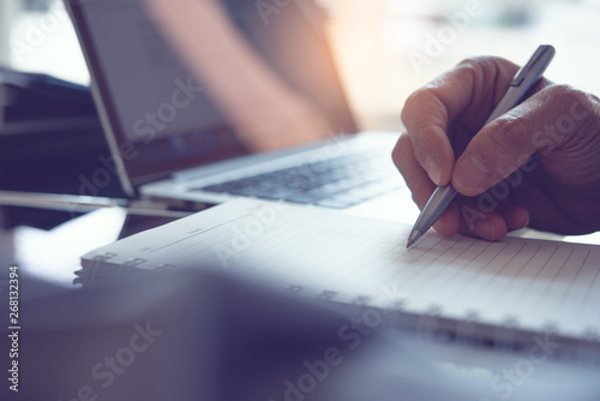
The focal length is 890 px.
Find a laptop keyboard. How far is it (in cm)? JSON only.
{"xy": [321, 183], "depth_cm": 99.9}
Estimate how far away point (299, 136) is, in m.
1.320
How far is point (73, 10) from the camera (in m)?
0.981
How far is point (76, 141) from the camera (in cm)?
120.9
